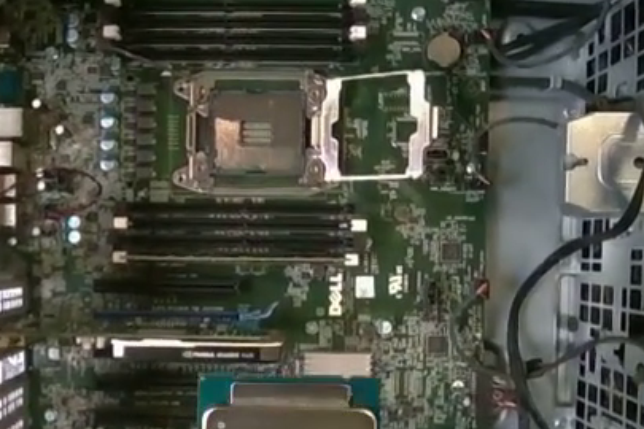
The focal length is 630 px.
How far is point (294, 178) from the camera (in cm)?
39.1
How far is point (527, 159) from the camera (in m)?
0.405
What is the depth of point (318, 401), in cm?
16.0
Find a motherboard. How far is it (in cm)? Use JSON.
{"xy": [255, 200], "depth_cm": 39.3}
